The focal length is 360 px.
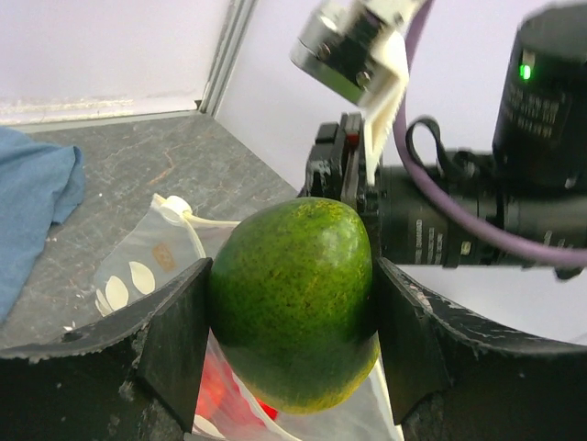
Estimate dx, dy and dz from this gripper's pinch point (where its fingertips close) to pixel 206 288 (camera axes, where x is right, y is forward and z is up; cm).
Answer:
(-3.0, -2.3, -0.5)

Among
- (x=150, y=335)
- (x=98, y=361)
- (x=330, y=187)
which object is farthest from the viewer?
(x=330, y=187)

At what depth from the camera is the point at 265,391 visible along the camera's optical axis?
116 millimetres

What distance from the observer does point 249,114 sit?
84.8cm

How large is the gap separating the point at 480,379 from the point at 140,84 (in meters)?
0.806

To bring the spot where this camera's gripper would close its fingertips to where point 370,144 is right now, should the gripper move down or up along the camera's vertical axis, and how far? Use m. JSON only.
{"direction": "up", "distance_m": 0.055}

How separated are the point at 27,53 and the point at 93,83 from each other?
0.116 metres

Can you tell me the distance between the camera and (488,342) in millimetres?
66

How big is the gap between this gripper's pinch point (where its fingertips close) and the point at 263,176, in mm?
637

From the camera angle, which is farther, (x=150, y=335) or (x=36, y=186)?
(x=36, y=186)

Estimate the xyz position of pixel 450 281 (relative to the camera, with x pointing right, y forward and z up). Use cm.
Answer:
(30.9, 72.6, -12.6)

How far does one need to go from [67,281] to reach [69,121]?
1.102ft

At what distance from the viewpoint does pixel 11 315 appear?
0.365 meters

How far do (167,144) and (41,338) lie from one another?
427 millimetres

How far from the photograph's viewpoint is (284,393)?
0.374 feet

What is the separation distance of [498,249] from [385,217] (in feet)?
0.187

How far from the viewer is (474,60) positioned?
22.62 inches

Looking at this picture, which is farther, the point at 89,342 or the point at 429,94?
the point at 429,94

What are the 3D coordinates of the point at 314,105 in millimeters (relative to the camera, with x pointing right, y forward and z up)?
(32, 752, 241)

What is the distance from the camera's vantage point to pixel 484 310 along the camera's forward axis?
70.7cm

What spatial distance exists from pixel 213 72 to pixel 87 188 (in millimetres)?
449

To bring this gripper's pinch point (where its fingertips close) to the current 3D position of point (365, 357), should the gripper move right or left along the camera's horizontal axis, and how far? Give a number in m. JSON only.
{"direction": "right", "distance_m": 0.025}

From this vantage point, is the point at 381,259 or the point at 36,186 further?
the point at 36,186

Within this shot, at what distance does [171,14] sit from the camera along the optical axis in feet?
2.186

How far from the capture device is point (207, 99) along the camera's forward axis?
2.864ft

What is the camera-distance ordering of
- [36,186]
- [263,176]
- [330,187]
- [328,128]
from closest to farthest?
1. [330,187]
2. [328,128]
3. [36,186]
4. [263,176]

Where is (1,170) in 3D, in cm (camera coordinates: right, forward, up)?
(-36.6, 43.5, 6.1)
